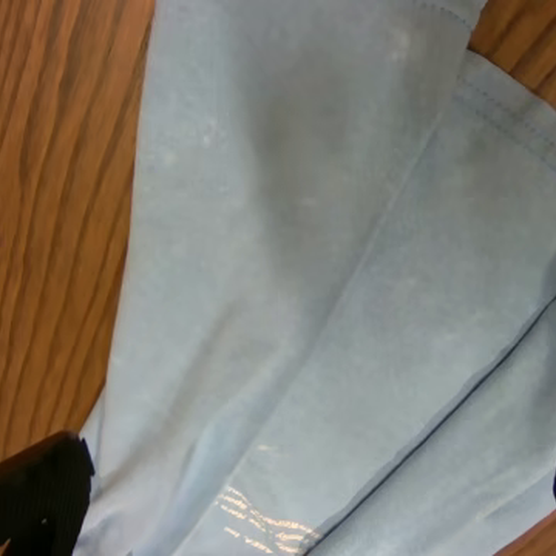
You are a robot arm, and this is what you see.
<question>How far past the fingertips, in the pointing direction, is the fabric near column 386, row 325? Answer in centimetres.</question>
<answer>Approximately 11.2 centimetres.</answer>
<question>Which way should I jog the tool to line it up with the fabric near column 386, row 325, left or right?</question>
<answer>Right.</answer>
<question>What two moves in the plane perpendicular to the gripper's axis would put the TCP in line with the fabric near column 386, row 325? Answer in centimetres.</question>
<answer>Right by 2.6 centimetres and down by 3.6 centimetres.</answer>
